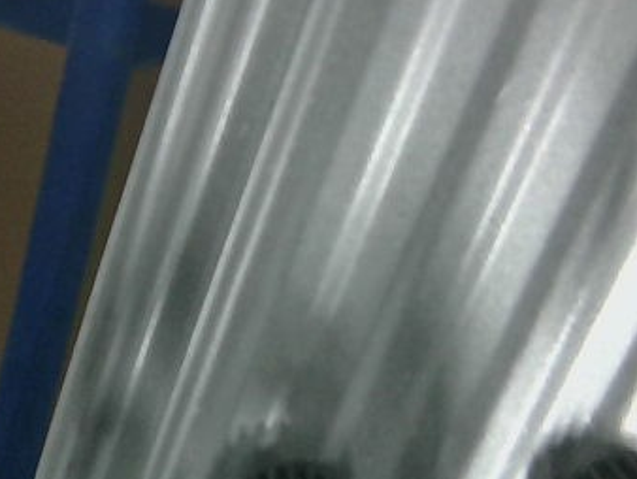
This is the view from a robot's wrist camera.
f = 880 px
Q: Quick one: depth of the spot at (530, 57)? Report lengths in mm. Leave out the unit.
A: 135
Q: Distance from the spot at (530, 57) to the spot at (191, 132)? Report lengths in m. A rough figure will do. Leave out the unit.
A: 0.05
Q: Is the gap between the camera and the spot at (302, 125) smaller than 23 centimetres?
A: Yes
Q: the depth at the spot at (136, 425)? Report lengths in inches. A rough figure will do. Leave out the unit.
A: 6
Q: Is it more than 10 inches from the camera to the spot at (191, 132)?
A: No
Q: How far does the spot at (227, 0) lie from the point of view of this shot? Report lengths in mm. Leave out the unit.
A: 130
